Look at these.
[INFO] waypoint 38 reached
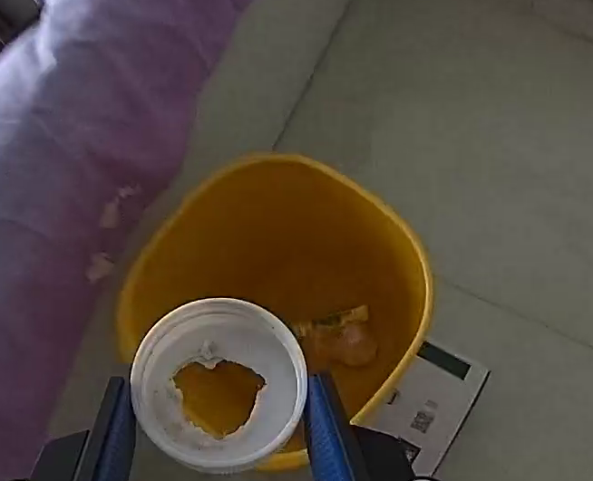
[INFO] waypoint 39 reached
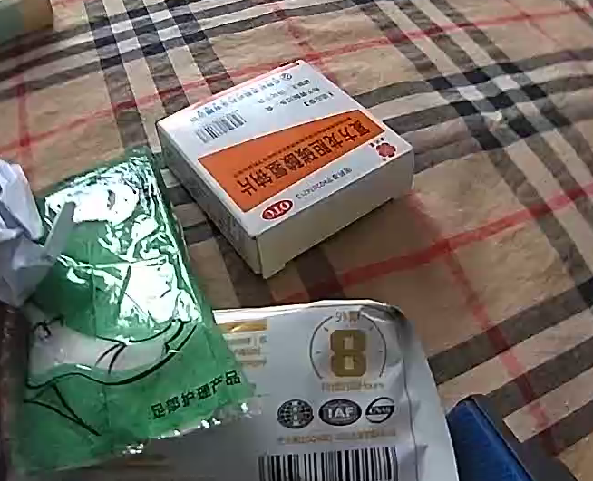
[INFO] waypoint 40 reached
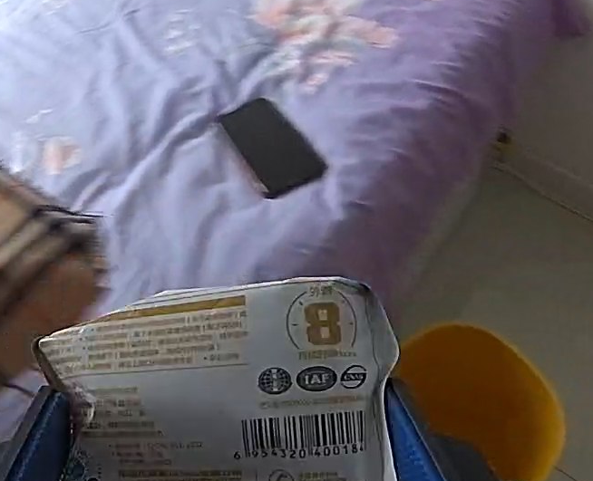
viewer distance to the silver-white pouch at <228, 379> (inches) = 4.2
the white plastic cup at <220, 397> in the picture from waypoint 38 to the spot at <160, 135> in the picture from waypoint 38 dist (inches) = 8.5
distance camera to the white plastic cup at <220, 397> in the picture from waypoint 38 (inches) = 15.9
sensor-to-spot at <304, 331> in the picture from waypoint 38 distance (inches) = 23.6
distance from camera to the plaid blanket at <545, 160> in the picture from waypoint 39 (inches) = 6.4
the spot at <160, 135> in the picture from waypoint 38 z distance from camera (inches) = 17.3
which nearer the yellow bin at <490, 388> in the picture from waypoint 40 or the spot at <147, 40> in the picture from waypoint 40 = yellow bin at <490, 388> in the picture from waypoint 40
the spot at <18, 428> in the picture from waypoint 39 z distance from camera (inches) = 3.7
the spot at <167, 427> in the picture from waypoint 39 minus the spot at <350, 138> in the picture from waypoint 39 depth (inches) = -1.9
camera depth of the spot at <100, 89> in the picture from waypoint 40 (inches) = 29.0
